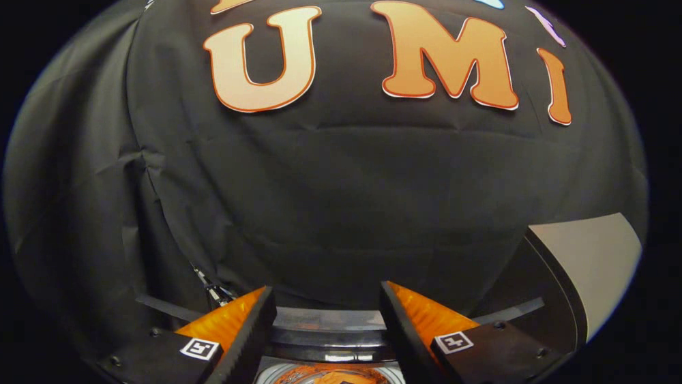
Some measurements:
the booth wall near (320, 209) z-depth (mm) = 574
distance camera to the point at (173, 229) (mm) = 586
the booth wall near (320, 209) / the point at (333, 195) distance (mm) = 58
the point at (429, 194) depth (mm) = 532
